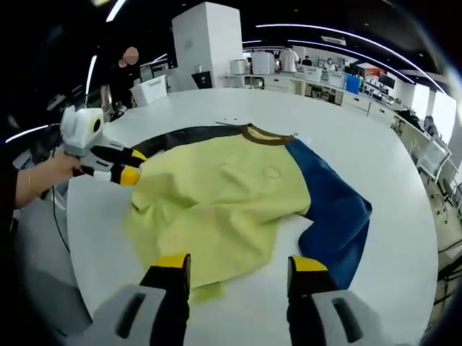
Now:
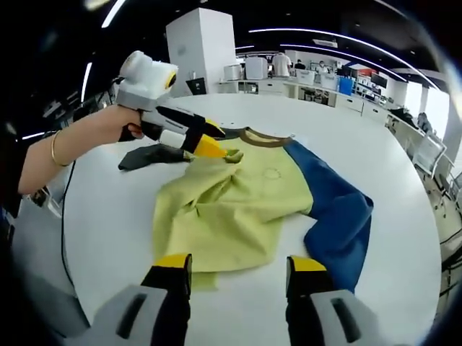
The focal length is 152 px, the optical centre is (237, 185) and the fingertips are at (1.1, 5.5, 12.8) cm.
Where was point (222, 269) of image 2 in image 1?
[220, 271]
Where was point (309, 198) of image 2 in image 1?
[307, 199]
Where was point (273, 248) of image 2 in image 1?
[269, 250]
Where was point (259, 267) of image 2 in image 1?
[255, 271]
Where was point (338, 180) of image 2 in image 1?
[338, 182]
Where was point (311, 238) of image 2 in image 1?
[306, 240]
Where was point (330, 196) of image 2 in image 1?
[328, 198]
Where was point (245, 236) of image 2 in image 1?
[242, 237]
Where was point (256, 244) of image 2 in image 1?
[253, 246]
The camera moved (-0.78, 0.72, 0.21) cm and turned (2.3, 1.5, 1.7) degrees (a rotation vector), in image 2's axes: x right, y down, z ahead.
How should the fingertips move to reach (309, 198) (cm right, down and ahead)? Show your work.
In image 1: (307, 199)
Lens distortion: small
Without the rotation = (307, 199) rotated by (-2.3, -1.5, -1.7) degrees = (303, 203)
Disparity in x = 303 - 309 = -6 px, too small to triangulate
Estimated depth: about 20.6 cm
Right of the camera: about 10.6 cm
Down from the camera: about 1.9 cm
Offset = (right, down, depth) - fingertips = (10.6, 1.9, 20.6) - (1.1, 5.5, 12.8) = (9.5, -3.6, 7.8) cm
Between the fingers? no
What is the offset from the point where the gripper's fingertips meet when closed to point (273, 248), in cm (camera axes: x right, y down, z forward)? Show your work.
In image 1: (269, 250)
Lens distortion: small
Without the rotation = (269, 250) rotated by (-2.3, -1.5, -1.7) degrees = (267, 256)
Disparity in y = 256 - 248 = 8 px, too small to triangulate
Estimated depth: about 16.6 cm
Right of the camera: about 4.3 cm
Down from the camera: about 7.4 cm
Offset = (right, down, depth) - fingertips = (4.3, 7.4, 16.6) - (1.1, 5.5, 12.8) = (3.2, 1.9, 3.8) cm
Between the fingers? no
